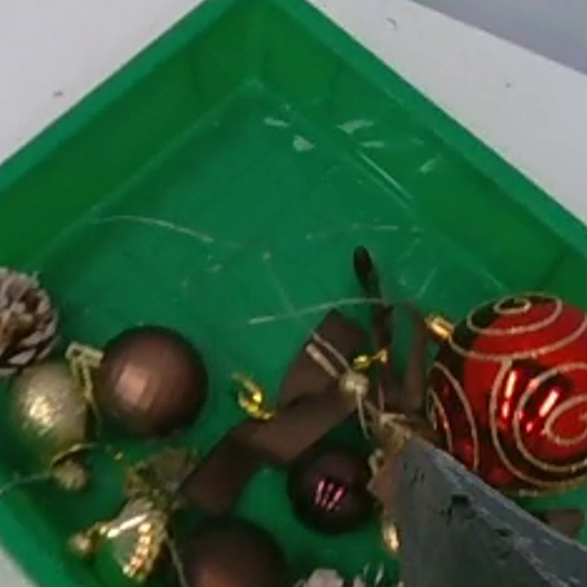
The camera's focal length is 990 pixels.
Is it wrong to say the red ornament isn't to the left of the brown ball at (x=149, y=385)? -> no
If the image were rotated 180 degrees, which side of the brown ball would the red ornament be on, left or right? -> left
